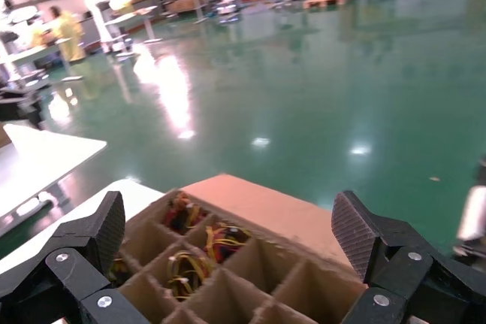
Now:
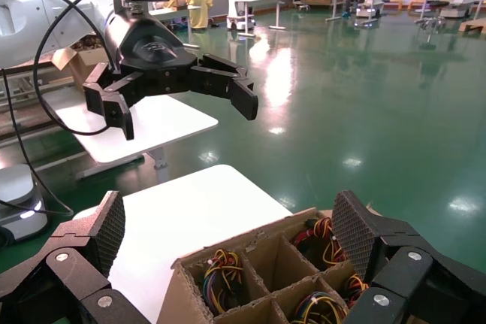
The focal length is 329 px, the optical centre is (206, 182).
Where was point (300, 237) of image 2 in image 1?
[169, 216]
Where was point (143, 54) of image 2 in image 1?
out of view
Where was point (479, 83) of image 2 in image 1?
[332, 48]
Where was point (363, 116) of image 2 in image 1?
[249, 100]
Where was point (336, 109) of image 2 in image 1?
[226, 100]
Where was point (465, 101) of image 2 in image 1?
[326, 65]
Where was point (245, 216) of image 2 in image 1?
hidden
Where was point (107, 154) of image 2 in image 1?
[1, 207]
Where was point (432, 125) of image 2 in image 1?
[306, 91]
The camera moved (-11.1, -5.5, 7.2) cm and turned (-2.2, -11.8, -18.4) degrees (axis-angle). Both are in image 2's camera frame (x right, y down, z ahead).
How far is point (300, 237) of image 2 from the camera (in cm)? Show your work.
Match in image 1: (169, 216)
Lens distortion: small
Without the rotation = (169, 216) rotated by (2.2, 11.8, 18.4) degrees = (229, 201)
Disparity in x = 229 - 300 = -71 px
Pixels from centre = 229 - 206 = 23 px
Depth = (focal length * move right - pixels from centre * move ahead) / disparity = (329 * (-11.1) - 23 * 7.2) / (-71) = (-3651.9 - 165.6) / (-71) = -3817.5 / (-71) = 53.8 cm
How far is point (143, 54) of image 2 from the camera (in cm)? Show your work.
Match in image 1: out of view, so can't triangulate
Depth by eye ≈ 32.3 cm
